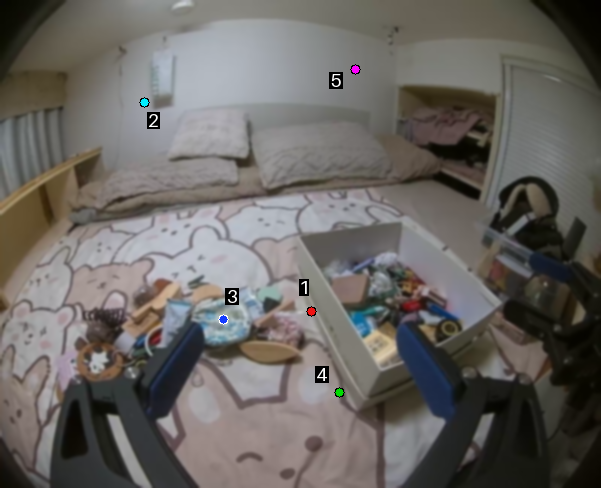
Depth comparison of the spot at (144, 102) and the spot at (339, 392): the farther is the spot at (144, 102).
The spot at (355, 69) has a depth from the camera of 42.9 inches.
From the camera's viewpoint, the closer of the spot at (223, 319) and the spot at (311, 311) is the spot at (223, 319).
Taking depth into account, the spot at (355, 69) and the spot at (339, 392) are 65.1 inches apart.
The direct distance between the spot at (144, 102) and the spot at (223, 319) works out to 52.2 inches.
